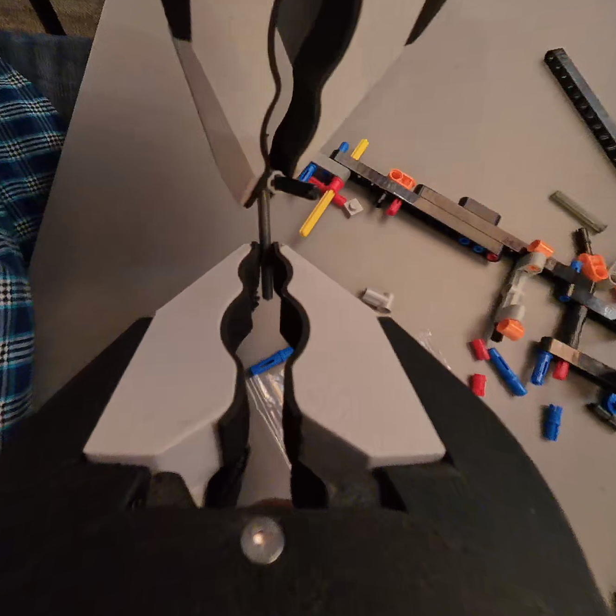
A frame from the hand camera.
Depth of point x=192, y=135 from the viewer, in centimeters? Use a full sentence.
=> The estimated depth of point x=192, y=135 from the camera is 19.8 cm.
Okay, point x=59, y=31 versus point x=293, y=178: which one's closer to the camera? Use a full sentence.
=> In this photo, of point x=59, y=31 and point x=293, y=178, the one closer to the camera is point x=293, y=178.
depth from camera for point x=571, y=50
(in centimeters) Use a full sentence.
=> From the lens, point x=571, y=50 is about 25.9 cm away.
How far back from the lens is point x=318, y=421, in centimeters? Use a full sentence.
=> The range from the camera to point x=318, y=421 is 7.1 cm.
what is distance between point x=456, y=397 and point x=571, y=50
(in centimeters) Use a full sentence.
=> The distance separating point x=456, y=397 and point x=571, y=50 is roughly 29.9 cm.
